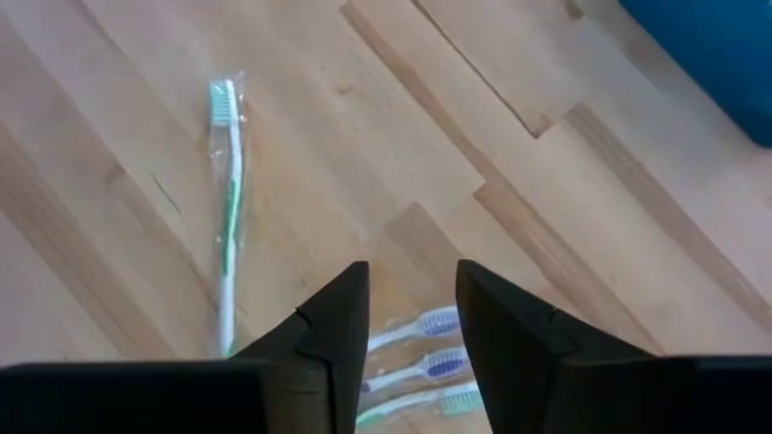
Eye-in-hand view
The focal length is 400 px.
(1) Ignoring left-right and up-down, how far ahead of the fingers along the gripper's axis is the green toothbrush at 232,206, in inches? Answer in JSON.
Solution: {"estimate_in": 5.6}
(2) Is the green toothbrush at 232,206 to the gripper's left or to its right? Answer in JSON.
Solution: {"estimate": "left"}
